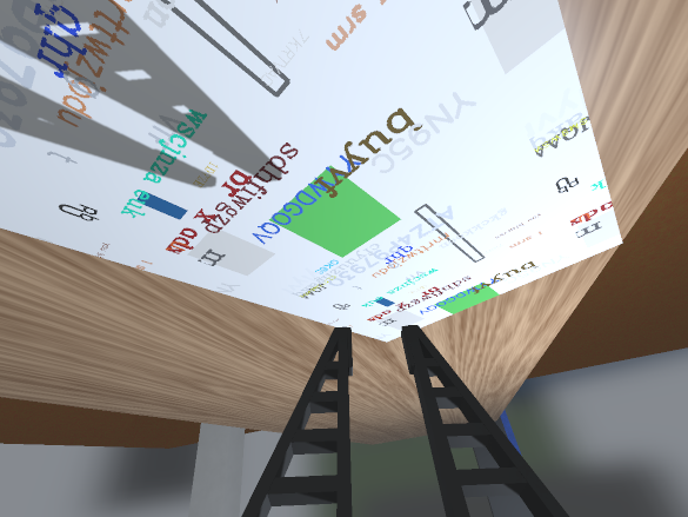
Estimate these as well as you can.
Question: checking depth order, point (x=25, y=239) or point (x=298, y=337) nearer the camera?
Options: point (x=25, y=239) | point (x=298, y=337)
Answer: point (x=25, y=239)

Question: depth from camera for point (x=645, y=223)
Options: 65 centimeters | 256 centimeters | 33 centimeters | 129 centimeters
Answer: 129 centimeters

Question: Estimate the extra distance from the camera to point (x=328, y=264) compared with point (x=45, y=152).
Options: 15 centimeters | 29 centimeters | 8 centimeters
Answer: 8 centimeters

